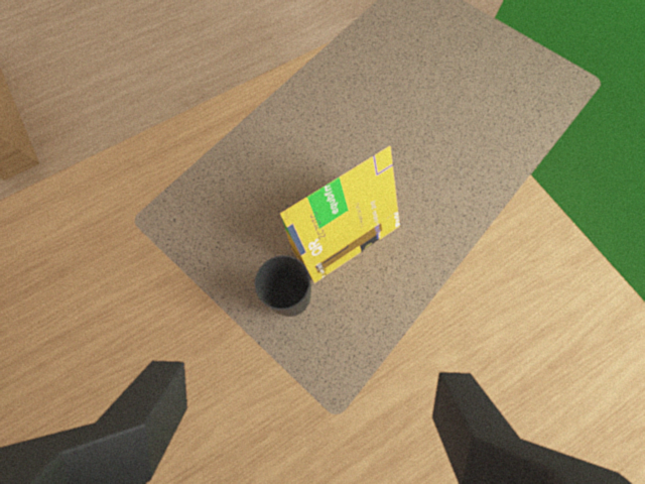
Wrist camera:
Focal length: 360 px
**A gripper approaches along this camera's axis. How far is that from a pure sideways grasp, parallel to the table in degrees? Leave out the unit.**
72

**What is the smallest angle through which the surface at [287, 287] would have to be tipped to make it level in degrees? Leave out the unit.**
0

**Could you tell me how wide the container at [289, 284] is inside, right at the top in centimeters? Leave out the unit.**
4.6

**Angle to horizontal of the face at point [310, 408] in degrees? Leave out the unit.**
0

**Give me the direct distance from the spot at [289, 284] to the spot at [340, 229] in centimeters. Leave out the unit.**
8.1

